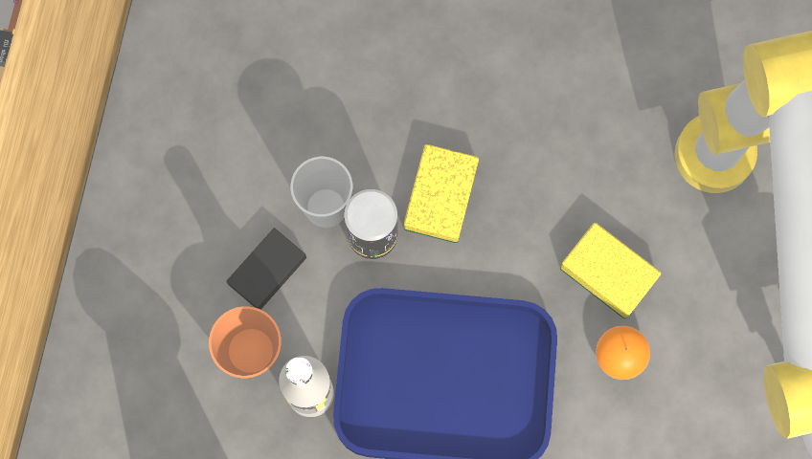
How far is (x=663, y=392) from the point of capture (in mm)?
2000

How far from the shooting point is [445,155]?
2.04 m

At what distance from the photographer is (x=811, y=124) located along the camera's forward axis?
1626 millimetres

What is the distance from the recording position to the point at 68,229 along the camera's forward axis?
2.06 m

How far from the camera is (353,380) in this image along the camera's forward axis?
200.0cm

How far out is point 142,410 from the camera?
6.544 feet

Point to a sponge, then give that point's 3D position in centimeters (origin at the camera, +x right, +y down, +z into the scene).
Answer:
(610,271), at (26.2, 5.3, 199.6)

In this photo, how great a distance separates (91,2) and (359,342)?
1.807 feet

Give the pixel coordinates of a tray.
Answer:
(444, 377)

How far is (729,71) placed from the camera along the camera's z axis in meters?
2.10

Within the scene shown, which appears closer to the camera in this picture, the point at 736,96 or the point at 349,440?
the point at 736,96

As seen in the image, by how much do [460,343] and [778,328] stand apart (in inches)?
16.32

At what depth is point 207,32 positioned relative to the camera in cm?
210.6

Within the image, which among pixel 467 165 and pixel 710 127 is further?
pixel 467 165

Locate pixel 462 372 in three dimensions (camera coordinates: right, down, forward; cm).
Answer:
(7.3, 18.4, 200.3)

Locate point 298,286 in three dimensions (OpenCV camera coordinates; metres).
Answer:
(-0.141, 0.074, 2.030)

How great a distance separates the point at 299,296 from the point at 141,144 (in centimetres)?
29.6

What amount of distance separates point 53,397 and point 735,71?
1.00 metres

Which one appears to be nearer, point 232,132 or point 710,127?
point 710,127
